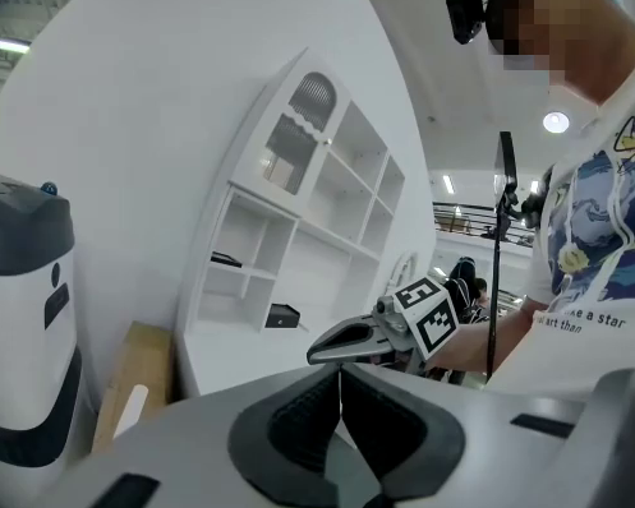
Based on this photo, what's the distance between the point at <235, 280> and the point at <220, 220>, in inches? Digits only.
14.8
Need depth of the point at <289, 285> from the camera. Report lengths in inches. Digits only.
41.5
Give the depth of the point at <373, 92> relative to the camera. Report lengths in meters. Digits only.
1.128
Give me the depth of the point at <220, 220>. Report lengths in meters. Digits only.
0.570
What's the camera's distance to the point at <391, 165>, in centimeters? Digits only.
109.8
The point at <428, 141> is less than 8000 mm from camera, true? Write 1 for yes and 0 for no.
1
